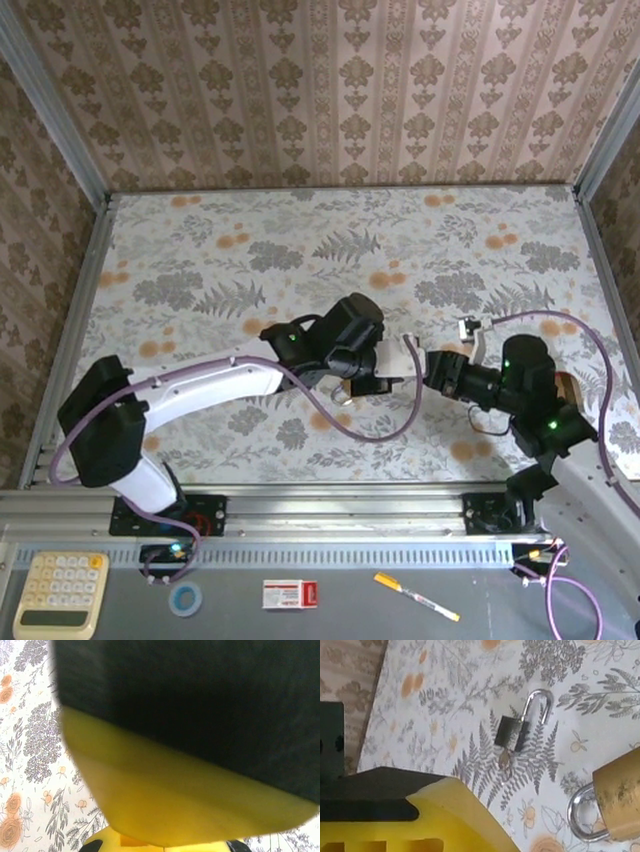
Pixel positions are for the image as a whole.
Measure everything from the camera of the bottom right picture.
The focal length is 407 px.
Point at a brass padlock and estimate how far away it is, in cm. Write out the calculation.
Location: (631, 792)
Endpoints: (603, 765), (634, 837)
Span in pixels = √((634 - 603)² + (837 - 765)²) = 78 px
Physical span ≈ 4.7 cm
Depth = focal length × physical span / span in pixels = 407 × 4.7 / 78 = 24.5 cm
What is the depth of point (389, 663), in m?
0.727
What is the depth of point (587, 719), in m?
0.301
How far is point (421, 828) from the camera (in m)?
0.100
